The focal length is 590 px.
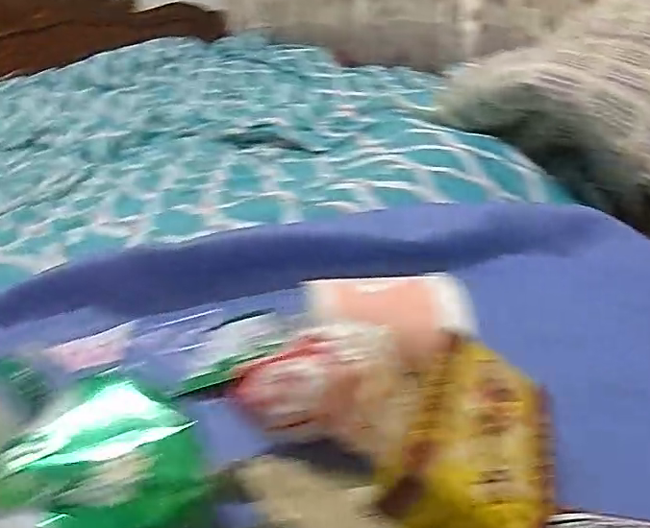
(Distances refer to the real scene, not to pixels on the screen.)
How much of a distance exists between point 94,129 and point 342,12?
949mm

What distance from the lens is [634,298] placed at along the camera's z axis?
41.7 centimetres

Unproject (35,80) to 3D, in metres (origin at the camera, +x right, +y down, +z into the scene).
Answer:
(-0.957, -0.692, 1.799)

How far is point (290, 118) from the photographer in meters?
1.155

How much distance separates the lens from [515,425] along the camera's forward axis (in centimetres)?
21.4

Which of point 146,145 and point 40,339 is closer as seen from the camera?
point 40,339

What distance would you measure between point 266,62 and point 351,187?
1.469 meters

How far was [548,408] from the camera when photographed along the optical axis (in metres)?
0.283

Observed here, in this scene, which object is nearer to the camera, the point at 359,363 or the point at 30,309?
the point at 359,363

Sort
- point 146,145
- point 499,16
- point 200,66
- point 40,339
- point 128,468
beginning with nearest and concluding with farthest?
point 128,468, point 40,339, point 146,145, point 499,16, point 200,66

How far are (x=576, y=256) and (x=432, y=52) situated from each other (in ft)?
4.401

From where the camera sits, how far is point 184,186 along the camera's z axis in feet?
2.745

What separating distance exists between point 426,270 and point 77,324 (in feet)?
0.925

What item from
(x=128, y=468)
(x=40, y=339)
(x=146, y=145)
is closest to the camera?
(x=128, y=468)

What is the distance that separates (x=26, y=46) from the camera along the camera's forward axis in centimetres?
183.9

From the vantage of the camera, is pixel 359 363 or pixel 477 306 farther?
pixel 477 306

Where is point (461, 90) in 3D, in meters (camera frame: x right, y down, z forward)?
(0.205, -0.274, 0.867)

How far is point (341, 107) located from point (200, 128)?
296mm

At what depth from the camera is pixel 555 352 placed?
33.9 cm

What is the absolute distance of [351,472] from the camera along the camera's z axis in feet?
0.755

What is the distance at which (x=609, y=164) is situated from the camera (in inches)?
26.63

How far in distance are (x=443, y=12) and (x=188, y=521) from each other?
1689 millimetres

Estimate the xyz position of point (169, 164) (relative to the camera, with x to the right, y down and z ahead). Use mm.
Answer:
(-259, -179, 985)
